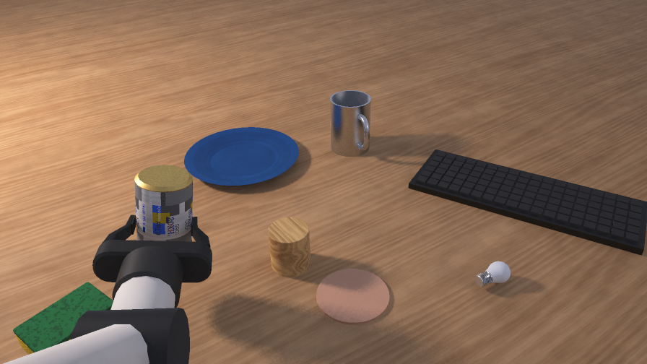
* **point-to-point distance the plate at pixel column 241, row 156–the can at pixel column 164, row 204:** 40.8 centimeters
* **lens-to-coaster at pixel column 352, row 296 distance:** 68.3 centimeters
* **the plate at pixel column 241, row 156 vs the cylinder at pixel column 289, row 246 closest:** the cylinder
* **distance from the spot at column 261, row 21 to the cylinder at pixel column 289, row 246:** 122.7 centimeters
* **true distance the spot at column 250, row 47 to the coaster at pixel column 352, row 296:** 103.1 centimeters
